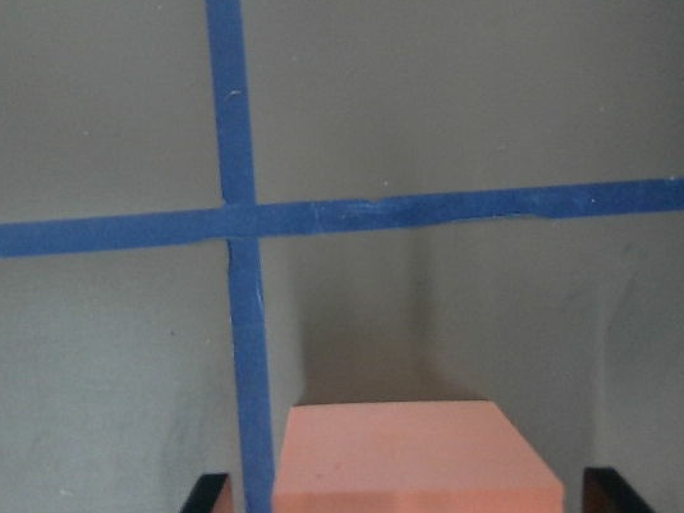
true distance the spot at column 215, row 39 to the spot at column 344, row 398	4.5 inches
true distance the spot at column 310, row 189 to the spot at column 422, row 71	1.9 inches
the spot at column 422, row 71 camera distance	6.9 inches
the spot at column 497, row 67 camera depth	6.9 inches
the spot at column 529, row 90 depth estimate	6.9 inches
